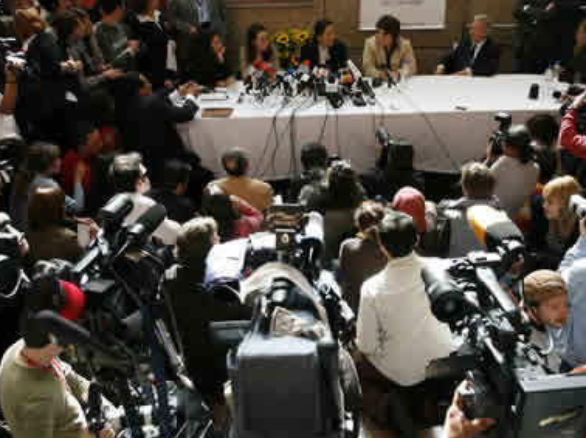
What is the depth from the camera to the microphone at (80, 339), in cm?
131.8
